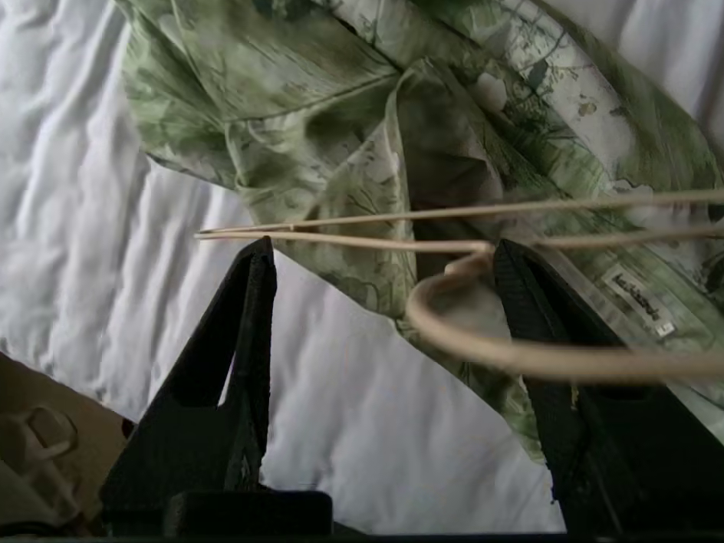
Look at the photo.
The estimated depth of point (54,300) from the camera is 19 inches.
The estimated depth of point (285,370) from the camera is 17 inches.
The estimated depth of point (18,80) from the camera is 17 inches.
The estimated depth of point (317,185) from the camera is 14 inches.
The estimated depth of point (470,374) from the camera is 14 inches.
